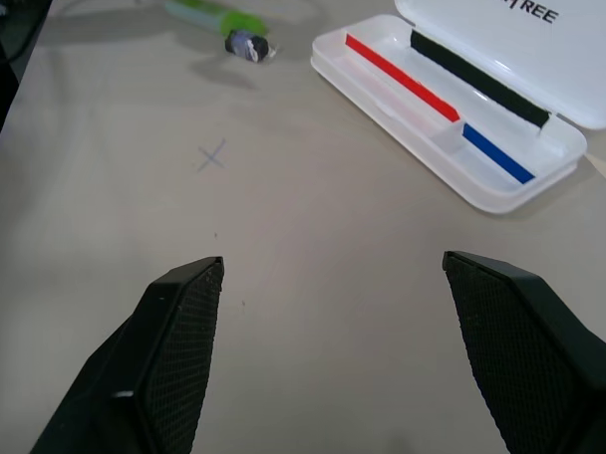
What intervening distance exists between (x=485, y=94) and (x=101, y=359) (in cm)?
29.9

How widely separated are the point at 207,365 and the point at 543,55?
0.280m

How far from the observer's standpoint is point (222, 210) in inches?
9.29

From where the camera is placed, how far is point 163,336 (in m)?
0.064

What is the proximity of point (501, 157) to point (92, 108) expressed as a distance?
0.298 metres

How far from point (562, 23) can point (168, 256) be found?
0.270 meters

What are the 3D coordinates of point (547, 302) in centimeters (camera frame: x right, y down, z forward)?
(4.4, 1.3, 6.9)

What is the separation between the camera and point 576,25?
0.745ft

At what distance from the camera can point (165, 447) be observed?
2.45 inches

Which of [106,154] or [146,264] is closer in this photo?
[146,264]

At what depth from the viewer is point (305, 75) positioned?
317 mm

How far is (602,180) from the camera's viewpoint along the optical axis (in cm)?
24.5

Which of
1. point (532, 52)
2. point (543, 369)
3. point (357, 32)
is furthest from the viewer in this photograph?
point (357, 32)

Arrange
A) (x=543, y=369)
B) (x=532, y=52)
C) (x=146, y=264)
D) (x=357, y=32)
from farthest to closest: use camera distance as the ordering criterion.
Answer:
(x=357, y=32) → (x=532, y=52) → (x=146, y=264) → (x=543, y=369)

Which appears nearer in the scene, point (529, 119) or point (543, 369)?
point (543, 369)

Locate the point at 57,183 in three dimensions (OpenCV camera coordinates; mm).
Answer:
(-160, -28, 253)

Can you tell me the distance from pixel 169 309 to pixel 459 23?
333 mm

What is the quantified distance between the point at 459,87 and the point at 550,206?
0.116 m

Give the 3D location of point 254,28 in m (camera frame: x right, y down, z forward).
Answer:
(-0.044, -0.180, 0.355)

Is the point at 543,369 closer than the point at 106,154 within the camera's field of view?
Yes

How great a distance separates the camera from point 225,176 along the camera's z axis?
0.253 meters

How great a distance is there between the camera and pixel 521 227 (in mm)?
226

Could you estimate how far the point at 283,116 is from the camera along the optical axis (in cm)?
28.7
